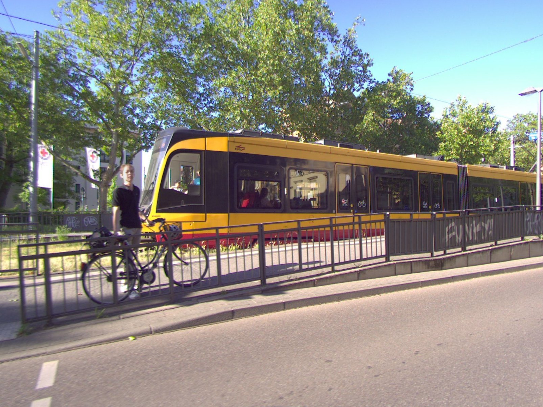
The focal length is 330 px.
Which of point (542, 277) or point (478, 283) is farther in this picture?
point (542, 277)

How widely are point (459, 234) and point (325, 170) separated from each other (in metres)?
4.25

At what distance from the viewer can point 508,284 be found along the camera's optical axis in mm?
6319

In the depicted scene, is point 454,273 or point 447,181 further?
point 447,181

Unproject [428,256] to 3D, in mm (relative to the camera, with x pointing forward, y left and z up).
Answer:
(7141, -3393, -1111)

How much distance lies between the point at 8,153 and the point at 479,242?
51.4 meters

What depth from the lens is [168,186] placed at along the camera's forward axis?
1036 cm

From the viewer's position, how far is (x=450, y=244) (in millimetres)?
7804

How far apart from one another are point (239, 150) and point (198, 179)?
4.62 ft

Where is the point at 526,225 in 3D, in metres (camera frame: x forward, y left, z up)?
(9.63, -7.48, -0.62)

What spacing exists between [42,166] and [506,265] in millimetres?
37366

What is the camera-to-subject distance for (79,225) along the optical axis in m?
15.5

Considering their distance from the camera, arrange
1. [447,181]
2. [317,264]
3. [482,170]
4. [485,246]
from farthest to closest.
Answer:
[482,170]
[447,181]
[485,246]
[317,264]

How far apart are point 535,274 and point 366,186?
5.38m

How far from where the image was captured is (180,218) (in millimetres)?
8450

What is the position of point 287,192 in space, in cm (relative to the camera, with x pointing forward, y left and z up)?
(1029, -50, 32)

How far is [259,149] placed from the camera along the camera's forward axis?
31.1ft

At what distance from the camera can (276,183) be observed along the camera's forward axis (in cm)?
974

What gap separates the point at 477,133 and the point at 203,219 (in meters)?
26.3

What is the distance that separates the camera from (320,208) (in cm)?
1037

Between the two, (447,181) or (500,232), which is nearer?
(500,232)

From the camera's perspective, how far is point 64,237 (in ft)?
40.2

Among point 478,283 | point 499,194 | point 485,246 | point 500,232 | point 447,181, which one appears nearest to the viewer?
point 478,283
